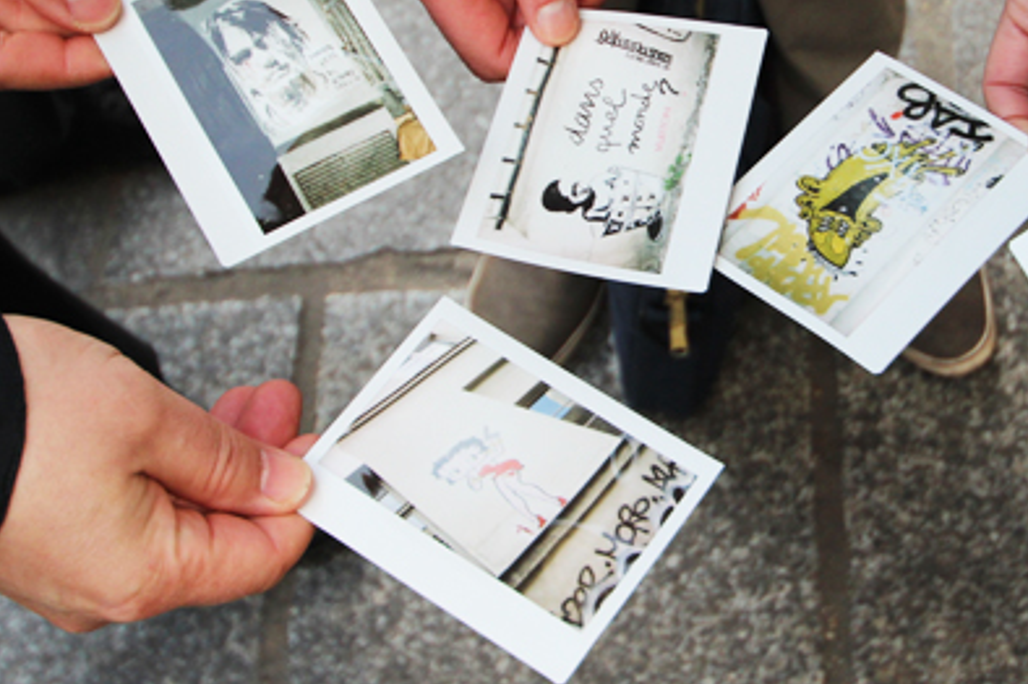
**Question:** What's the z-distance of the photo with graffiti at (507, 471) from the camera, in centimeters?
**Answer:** ~47.7 cm.

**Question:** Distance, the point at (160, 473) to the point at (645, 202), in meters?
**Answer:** ~0.172 m.

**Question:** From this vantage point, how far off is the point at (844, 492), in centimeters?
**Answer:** ~59.3 cm.

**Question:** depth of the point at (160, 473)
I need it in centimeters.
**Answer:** ~41.2 cm.

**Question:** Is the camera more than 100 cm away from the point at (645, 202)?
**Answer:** No.

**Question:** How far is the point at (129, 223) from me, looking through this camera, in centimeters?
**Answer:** ~67.2 cm.

